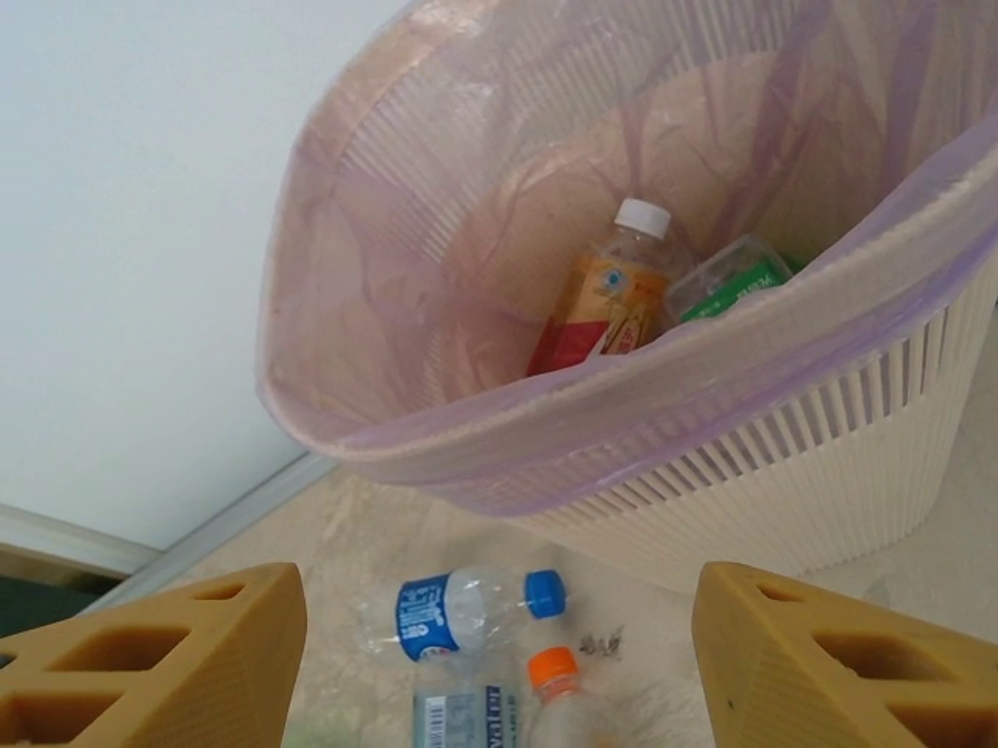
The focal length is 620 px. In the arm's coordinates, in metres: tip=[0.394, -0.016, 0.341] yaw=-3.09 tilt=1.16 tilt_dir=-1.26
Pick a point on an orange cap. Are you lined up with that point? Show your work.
Orange cap: at (555, 663)
Where the gripper would land if lowered vertically: (817, 742)
Error right in the picture ≈ -0.130 m
Error up in the picture ≈ 0.044 m
Picture right, in the arm's axes = (cos(yaw), sin(yaw)) = (cos(-3.09), sin(-3.09)) = (-0.999, -0.052)
Picture up, in the arm's axes = (-sin(yaw), cos(yaw)) = (0.052, -0.999)
Move = error right × picture right + error up × picture up = -0.130 × (-0.999, -0.052) + 0.044 × (0.052, -0.999) = (0.132, -0.037) m
Target = tip + move = (0.394, -0.016) + (0.132, -0.037) = (0.526, -0.053) m
Length of the move = √(0.132² + (-0.037)²) = 0.137 m
Lined up (within 0.02 m)? 0.137 ≥ 0.02, so no
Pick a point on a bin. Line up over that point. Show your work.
Bin: at (777, 435)
Where the gripper would land if lowered vertically: (817, 742)
Error right in the picture ≈ 0.038 m, ignoring height (the point only appears left of the landing spot because of the viewpoint)
Error up in the picture ≈ 0.063 m
Picture right, in the arm's axes = (cos(yaw), sin(yaw)) = (cos(-3.09), sin(-3.09)) = (-0.999, -0.052)
Picture up, in the arm's axes = (-sin(yaw), cos(yaw)) = (0.052, -0.999)
Move = error right × picture right + error up × picture up = 0.038 × (-0.999, -0.052) + 0.063 × (0.052, -0.999) = (-0.035, -0.065) m
Target = tip + move = (0.394, -0.016) + (-0.035, -0.065) = (0.359, -0.081) m
Length of the move = √((-0.035)² + (-0.065)²) = 0.074 m
Lined up to begin with (within 0.02 m)? 0.074 ≥ 0.02, so no
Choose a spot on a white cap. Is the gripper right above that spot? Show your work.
White cap: at (643, 217)
Where the gripper would land if lowered vertically: (817, 742)
Error right in the picture ≈ -0.001 m
Error up in the picture ≈ 0.248 m
Picture right, in the arm's axes = (cos(yaw), sin(yaw)) = (cos(-3.09), sin(-3.09)) = (-0.999, -0.052)
Picture up, in the arm's axes = (-sin(yaw), cos(yaw)) = (0.052, -0.999)
Move = error right × picture right + error up × picture up = -0.001 × (-0.999, -0.052) + 0.248 × (0.052, -0.999) = (0.014, -0.248) m
Target = tip + move = (0.394, -0.016) + (0.014, -0.248) = (0.408, -0.264) m
Length of the move = √(0.014² + (-0.248)²) = 0.248 m
Lined up (within 0.02 m)? 0.248 ≥ 0.02, so no
